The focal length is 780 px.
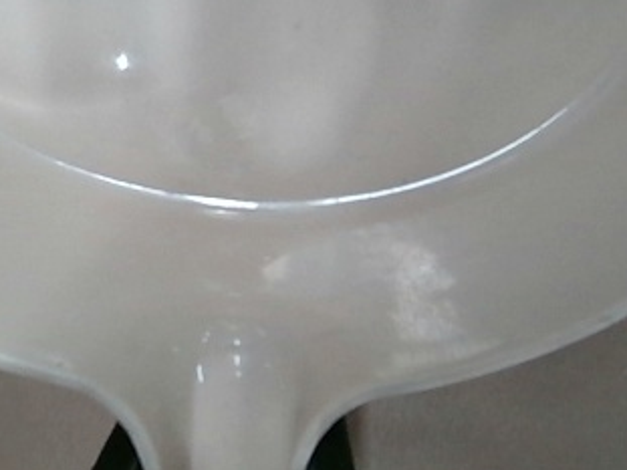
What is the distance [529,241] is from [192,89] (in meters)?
0.081

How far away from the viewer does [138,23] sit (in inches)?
6.79

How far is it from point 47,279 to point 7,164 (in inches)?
1.39

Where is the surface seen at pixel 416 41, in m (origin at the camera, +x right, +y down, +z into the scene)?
(0.023, -0.043, 0.173)

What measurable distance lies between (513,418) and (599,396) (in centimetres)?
2.3

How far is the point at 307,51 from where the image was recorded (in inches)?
6.84

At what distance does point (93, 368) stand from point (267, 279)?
1.66 inches

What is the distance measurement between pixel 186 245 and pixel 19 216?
3.6 cm

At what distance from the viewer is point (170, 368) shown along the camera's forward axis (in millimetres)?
149

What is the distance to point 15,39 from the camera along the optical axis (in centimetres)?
17.3

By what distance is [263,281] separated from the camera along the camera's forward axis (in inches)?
6.58

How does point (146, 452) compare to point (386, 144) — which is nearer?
point (146, 452)

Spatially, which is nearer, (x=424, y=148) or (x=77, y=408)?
(x=424, y=148)

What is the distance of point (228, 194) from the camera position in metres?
0.182

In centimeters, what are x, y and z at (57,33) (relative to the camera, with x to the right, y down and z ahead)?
(-5.8, -4.6, 17.3)

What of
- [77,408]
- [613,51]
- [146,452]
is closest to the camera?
[146,452]

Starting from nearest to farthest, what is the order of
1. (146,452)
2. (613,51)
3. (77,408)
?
(146,452), (613,51), (77,408)

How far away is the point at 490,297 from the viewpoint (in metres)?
0.150

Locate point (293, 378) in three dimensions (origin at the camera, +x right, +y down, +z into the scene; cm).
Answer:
(-0.4, 2.7, 15.0)

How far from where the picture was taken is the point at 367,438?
0.216 m

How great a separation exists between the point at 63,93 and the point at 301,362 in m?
0.083

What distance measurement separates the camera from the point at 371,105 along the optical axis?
177 millimetres

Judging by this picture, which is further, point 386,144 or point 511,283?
point 386,144
